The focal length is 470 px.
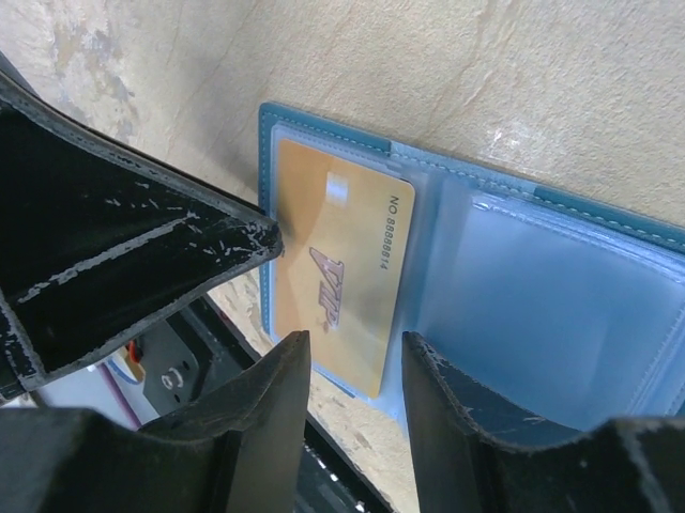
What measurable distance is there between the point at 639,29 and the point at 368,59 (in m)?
0.068

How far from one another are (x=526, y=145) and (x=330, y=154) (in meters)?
0.061

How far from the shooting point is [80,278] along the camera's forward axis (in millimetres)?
120

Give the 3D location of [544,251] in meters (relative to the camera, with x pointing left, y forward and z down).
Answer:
(-0.051, 0.114, -0.001)

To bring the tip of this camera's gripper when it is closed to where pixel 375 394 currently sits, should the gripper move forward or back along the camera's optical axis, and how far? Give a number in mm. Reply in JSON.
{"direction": "forward", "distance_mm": 25}

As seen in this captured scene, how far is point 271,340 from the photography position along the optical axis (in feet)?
0.729

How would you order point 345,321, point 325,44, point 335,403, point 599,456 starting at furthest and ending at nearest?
point 335,403 > point 345,321 > point 325,44 > point 599,456

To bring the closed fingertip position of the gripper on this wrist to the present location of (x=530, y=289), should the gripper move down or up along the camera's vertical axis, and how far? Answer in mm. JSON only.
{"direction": "up", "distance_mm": 20}

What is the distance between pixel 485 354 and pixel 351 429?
0.311 feet

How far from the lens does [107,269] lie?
12.4cm

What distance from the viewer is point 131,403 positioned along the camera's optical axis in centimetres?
37.7

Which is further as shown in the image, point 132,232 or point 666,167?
point 132,232

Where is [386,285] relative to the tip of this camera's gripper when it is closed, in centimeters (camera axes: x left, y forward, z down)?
(-1.1, 0.2, -1.9)

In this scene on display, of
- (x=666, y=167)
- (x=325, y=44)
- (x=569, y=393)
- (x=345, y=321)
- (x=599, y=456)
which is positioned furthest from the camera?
(x=345, y=321)

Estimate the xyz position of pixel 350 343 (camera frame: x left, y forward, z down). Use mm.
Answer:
(-3, 170, 32)

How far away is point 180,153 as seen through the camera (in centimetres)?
21.4

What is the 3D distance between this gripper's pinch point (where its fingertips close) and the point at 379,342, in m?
0.016

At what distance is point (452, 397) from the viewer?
0.285 feet

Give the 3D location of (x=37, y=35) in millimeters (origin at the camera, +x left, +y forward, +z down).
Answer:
(171, 267, -124)

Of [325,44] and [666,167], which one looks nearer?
[666,167]

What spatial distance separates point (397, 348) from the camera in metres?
0.157

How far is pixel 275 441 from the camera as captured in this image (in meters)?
0.082

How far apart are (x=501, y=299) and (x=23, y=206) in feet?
0.394

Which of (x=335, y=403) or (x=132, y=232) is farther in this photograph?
(x=335, y=403)

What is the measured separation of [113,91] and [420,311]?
191 millimetres

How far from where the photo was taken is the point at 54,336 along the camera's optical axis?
4.62 inches

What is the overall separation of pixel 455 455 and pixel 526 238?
7.3cm
